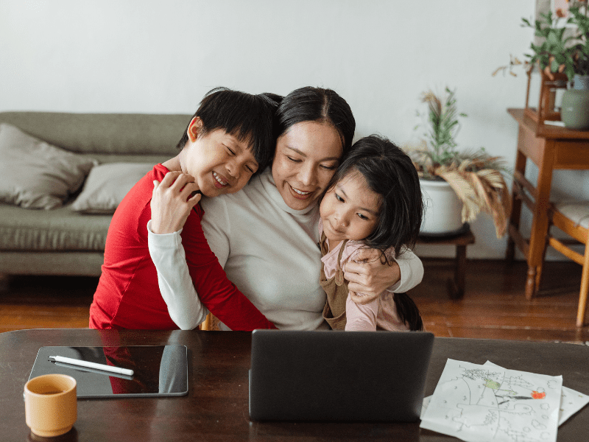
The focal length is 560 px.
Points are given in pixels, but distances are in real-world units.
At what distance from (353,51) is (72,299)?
82.0 inches

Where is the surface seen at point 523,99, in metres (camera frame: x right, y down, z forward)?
(1.37, -0.72, 3.35)

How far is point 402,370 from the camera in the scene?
0.87m

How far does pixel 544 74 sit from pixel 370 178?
6.49 ft

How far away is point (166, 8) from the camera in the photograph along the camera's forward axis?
10.6ft

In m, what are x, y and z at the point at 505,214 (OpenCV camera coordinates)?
(1.09, -0.04, 2.89)

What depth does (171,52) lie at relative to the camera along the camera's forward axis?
10.8 ft

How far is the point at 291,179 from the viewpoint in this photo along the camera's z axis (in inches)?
54.0

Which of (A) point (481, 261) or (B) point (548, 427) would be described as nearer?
(B) point (548, 427)

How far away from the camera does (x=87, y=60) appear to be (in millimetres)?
3299

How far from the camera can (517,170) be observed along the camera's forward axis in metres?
3.36

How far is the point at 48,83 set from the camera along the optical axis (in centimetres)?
334

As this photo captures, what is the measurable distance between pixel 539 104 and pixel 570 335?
115cm

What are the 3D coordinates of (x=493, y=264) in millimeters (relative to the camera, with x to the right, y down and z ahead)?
(1253, 271, 3535)

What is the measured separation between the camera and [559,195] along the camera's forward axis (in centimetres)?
345

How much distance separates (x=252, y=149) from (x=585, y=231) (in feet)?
6.58

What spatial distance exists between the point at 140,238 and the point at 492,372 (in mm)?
784

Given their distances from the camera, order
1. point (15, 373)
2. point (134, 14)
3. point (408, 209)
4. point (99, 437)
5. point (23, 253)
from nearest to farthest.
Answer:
point (99, 437) → point (15, 373) → point (408, 209) → point (23, 253) → point (134, 14)

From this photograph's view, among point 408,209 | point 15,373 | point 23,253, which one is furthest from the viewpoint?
point 23,253

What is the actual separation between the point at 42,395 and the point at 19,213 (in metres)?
2.18

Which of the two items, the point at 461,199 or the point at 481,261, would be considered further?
the point at 481,261

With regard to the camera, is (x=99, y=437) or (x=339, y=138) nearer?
(x=99, y=437)

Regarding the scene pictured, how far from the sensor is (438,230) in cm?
292
